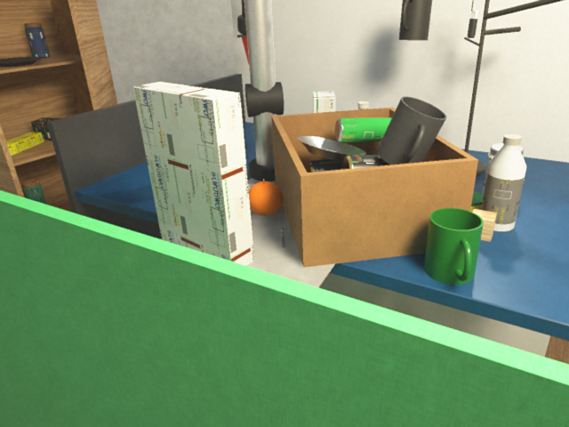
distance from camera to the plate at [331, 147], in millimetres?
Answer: 1001 mm
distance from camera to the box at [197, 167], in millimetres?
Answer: 718 mm
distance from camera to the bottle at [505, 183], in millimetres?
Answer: 817 mm
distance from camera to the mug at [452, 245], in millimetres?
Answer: 681 mm
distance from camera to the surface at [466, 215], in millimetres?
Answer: 730 mm
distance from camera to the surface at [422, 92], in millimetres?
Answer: 1305 mm
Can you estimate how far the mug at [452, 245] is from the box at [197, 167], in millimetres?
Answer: 419 mm
